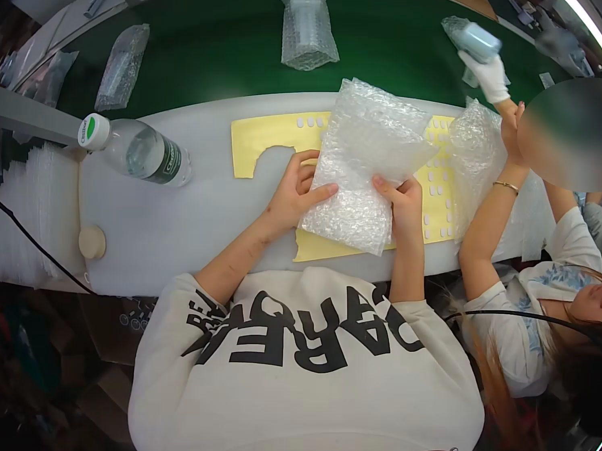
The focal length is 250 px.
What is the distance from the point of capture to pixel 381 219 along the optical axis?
12.36 inches

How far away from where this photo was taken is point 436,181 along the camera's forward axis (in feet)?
1.286

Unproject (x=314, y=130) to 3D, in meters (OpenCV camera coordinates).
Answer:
(0.021, -0.154, 0.380)

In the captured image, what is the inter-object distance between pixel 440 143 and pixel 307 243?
0.307 meters

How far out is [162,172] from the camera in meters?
0.267

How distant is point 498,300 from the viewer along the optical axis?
0.292m

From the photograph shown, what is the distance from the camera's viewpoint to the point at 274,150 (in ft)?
1.244

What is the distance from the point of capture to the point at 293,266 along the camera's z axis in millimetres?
380

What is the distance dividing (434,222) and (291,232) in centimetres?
25.2

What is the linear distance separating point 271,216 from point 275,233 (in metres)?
0.023

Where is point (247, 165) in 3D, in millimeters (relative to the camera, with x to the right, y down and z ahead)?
(-83, -94, 375)

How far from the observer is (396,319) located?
0.277 meters

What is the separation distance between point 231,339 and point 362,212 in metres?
0.217

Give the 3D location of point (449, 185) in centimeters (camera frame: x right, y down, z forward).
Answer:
(27.0, -7.5, 39.1)

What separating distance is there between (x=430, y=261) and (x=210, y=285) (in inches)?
14.60

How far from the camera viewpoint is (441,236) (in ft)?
1.304

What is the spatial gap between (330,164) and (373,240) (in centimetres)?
11.4

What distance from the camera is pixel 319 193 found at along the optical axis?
1.031 feet
